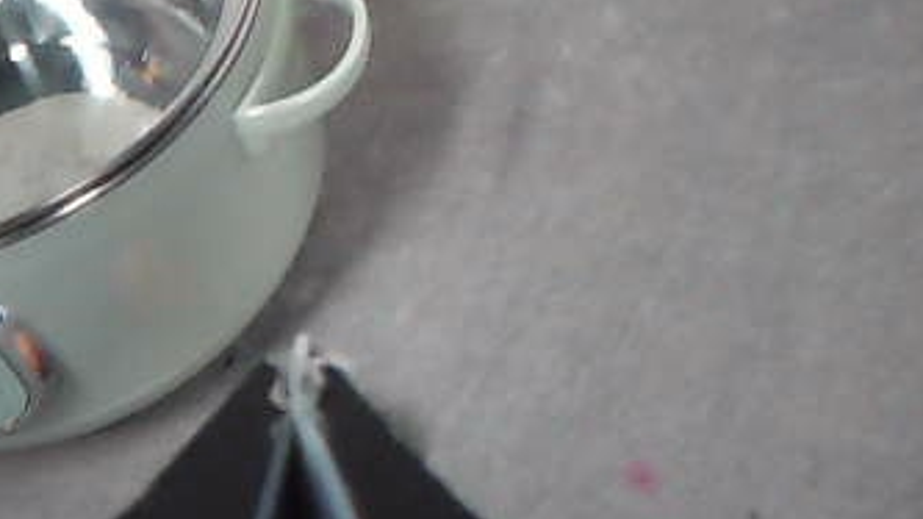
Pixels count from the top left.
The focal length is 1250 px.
How close are the fingertips to the pot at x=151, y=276, distance-wise? (Unit: m)

0.278

